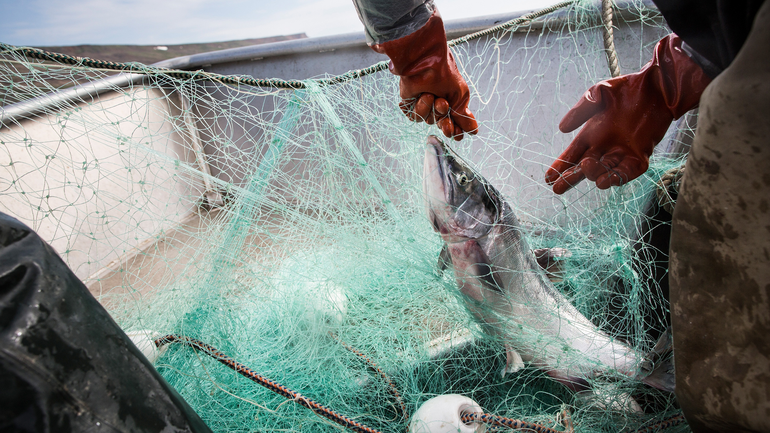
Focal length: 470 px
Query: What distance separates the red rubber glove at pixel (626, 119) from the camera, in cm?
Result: 56.9 centimeters
